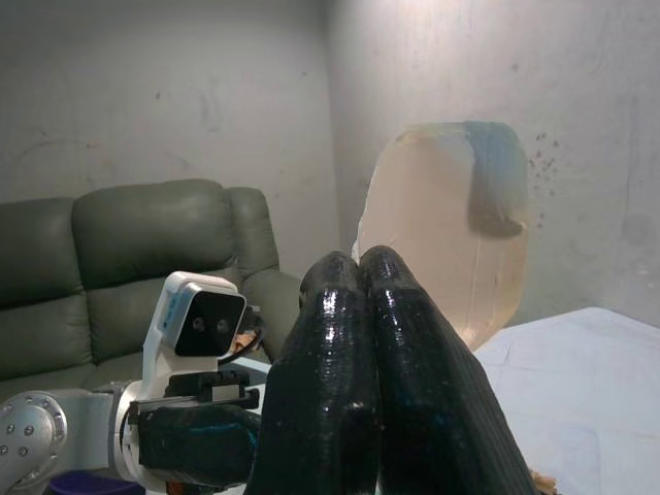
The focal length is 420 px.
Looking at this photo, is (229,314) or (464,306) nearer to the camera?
(464,306)

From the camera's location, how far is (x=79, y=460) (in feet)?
0.87

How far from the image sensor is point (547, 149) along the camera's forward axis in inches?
33.50

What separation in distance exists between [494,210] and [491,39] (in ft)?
2.96

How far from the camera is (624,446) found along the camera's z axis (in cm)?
43.7

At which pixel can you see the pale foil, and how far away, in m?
(453, 228), 0.144 m

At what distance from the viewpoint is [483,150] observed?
145mm

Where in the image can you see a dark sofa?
(102,258)

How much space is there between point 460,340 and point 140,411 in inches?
7.87

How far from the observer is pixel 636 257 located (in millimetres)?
740

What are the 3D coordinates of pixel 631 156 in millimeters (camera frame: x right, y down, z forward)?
(530, -154, 723)

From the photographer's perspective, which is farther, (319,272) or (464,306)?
(464,306)

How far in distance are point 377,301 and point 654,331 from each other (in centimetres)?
85.0

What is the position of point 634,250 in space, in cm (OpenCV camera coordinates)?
(55.1, 1.1, 74.3)

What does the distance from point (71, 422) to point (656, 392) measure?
64.0 cm

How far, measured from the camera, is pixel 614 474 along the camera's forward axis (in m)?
0.40

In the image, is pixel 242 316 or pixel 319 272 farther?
pixel 242 316

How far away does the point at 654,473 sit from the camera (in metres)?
0.40

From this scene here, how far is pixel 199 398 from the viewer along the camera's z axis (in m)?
0.22
